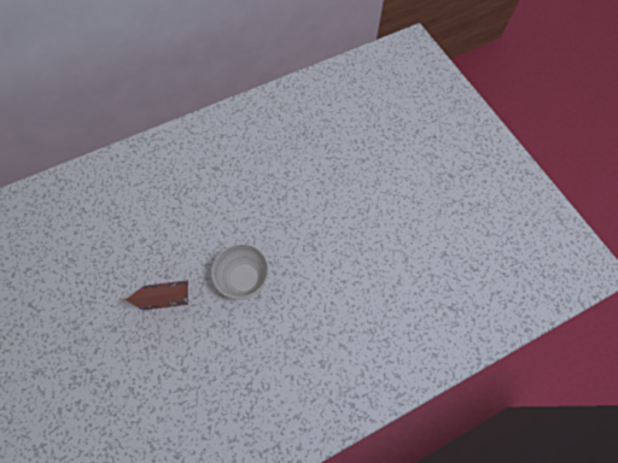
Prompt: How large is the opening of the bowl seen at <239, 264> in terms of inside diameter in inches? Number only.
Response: 3.3

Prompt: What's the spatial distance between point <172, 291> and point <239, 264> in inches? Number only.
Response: 4.7

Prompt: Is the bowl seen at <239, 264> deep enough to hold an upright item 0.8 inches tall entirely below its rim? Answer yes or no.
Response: yes

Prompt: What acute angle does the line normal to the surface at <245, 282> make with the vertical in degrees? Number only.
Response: 1

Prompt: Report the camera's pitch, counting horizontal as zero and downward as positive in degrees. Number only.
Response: 67

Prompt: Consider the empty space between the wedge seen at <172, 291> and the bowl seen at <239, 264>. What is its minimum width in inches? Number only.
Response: 1.9

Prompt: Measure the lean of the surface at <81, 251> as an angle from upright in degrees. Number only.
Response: 90

